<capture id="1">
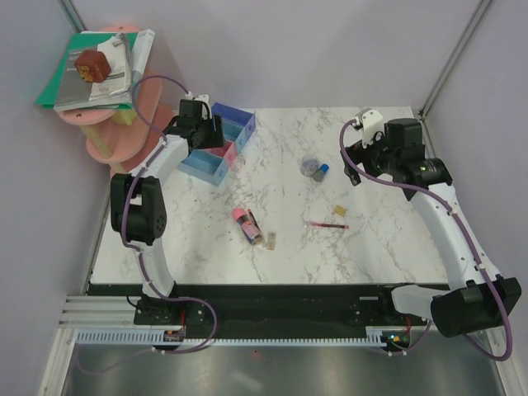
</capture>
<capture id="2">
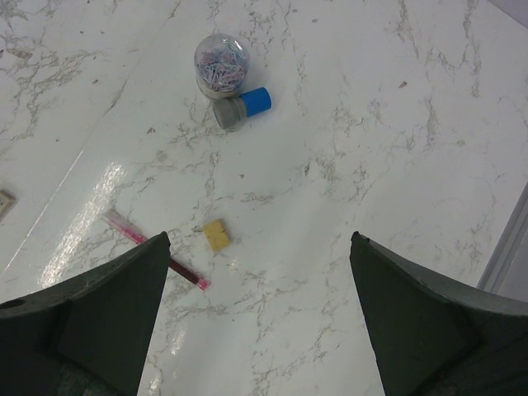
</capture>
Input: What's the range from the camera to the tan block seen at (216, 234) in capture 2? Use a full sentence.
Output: The depth of the tan block seen at (216, 234) in capture 2 is 37.1 centimetres.
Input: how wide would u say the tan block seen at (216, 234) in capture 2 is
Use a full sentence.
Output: The width across the tan block seen at (216, 234) in capture 2 works out to 2.4 centimetres.
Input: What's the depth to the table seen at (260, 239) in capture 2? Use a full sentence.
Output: In camera coordinates, the table seen at (260, 239) in capture 2 has a depth of 38.8 centimetres.
